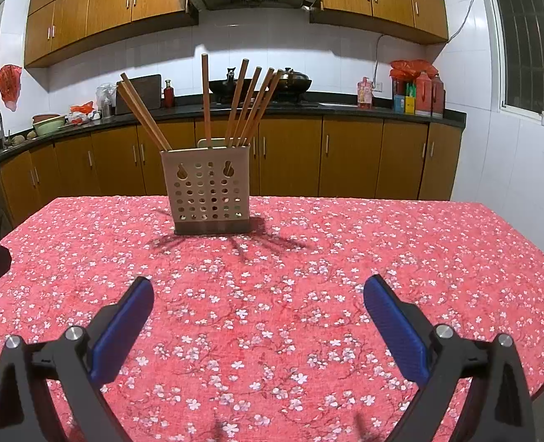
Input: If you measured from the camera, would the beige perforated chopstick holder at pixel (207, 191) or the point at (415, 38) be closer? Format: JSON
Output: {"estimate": "beige perforated chopstick holder at pixel (207, 191)"}
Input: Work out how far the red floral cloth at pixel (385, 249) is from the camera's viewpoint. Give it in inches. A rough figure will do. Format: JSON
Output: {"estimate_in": 15}
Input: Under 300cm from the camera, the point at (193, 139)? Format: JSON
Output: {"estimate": true}
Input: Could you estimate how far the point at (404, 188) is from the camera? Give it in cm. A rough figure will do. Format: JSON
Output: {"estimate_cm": 166}
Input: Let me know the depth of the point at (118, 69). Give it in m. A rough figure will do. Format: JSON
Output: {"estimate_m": 1.60}
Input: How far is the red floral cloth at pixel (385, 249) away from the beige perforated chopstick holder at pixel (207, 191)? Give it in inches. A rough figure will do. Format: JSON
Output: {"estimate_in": 12}
